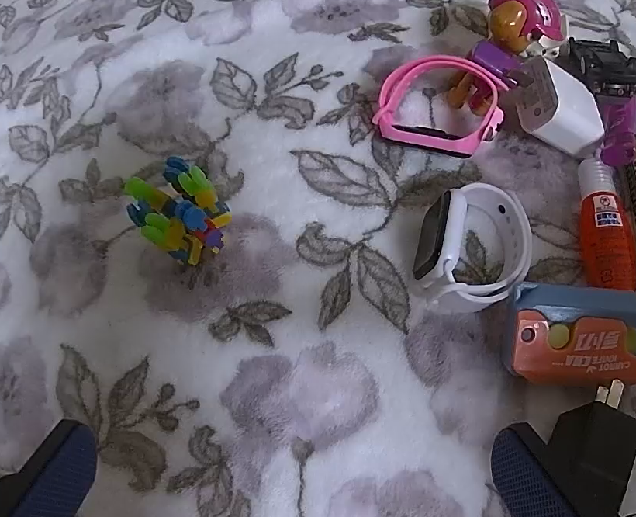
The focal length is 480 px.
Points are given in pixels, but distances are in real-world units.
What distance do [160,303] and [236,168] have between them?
8.0 cm

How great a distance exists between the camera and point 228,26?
0.927 feet

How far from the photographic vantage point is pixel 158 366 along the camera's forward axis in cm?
20.4

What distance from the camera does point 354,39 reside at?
27.5 cm

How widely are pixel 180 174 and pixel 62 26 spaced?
10.05 inches

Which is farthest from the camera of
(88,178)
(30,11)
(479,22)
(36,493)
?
(30,11)

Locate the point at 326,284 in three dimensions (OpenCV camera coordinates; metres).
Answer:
(0.004, 0.012, 0.214)

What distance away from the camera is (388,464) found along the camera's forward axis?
0.590 feet

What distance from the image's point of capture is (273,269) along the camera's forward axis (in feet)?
0.72

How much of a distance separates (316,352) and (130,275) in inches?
3.93

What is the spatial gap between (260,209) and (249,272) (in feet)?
0.11

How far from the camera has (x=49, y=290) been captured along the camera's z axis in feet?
0.74

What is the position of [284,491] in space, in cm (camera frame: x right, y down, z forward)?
(-1.3, 9.5, 17.8)

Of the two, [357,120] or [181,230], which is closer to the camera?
[181,230]

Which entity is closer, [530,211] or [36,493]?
[36,493]

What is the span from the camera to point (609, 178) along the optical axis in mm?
205

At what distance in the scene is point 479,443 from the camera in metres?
0.18

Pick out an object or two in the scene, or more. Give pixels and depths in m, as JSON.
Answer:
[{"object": "floral blanket", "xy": [205, 435], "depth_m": 0.190}]
